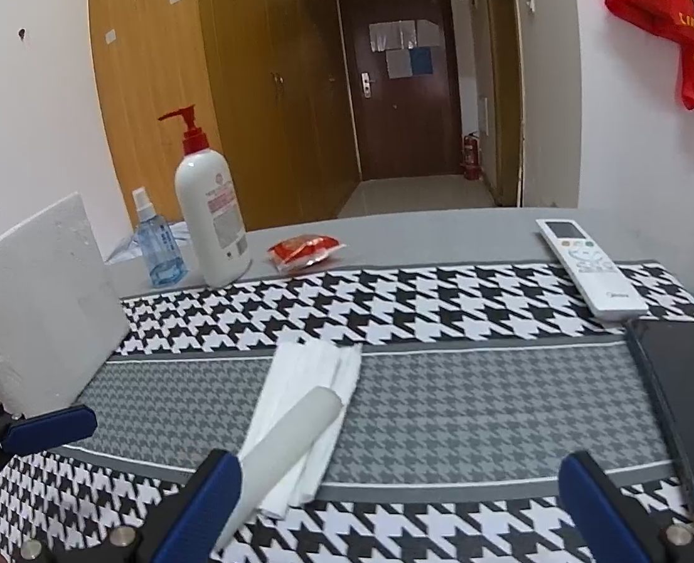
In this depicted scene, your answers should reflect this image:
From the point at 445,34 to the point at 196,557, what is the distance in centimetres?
392.1

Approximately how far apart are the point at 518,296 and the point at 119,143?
174.5 cm

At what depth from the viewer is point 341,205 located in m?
3.088

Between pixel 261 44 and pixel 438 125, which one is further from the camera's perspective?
pixel 438 125

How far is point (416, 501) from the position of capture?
0.510 feet

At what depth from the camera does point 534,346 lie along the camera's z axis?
23.5 cm

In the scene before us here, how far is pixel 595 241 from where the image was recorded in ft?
1.187

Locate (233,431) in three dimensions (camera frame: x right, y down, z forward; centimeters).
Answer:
(-7.3, 9.0, 21.8)

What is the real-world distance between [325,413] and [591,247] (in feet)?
0.949

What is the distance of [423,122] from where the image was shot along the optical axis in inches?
137.20

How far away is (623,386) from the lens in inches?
7.26

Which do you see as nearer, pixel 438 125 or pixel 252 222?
pixel 252 222

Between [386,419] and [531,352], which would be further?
[531,352]

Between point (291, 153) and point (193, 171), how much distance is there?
1.860m

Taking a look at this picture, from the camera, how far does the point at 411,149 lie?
3638 mm

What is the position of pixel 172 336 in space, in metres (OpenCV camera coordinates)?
(-0.167, 0.046, 0.339)

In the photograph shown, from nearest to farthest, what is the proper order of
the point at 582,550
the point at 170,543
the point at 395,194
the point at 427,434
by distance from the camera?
the point at 170,543, the point at 582,550, the point at 427,434, the point at 395,194

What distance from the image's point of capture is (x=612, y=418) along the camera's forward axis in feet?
0.549

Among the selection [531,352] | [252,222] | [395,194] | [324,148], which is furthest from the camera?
[395,194]

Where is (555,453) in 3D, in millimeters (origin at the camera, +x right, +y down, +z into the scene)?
(105, 85, 159)

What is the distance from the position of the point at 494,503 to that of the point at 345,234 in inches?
14.51

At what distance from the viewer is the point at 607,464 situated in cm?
14.3

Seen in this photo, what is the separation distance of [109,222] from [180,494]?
175.6cm
